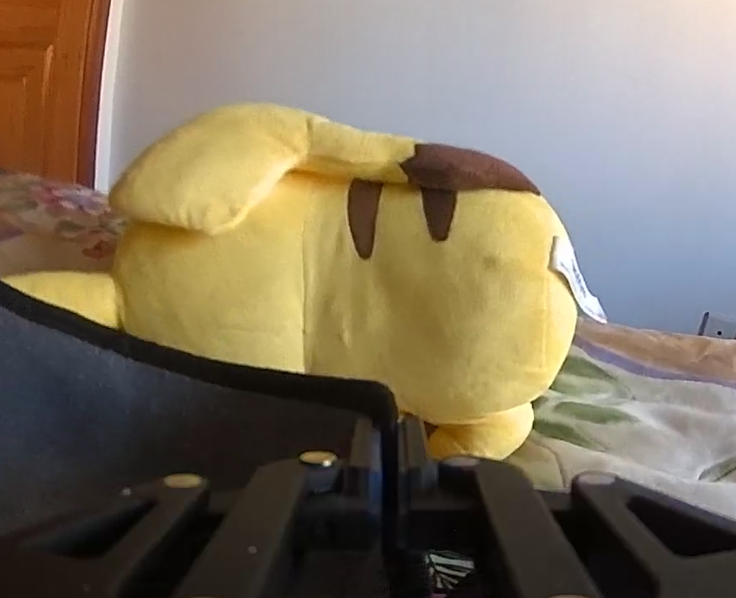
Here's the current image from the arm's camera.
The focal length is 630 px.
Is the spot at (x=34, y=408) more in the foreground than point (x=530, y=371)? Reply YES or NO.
YES

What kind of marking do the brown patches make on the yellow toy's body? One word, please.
Stripes

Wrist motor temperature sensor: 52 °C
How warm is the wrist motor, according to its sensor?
52 °C

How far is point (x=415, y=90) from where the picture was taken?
About 1.41 m

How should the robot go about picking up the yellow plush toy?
Squeeze its soft body gently

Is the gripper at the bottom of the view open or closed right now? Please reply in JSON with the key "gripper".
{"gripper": "closed"}

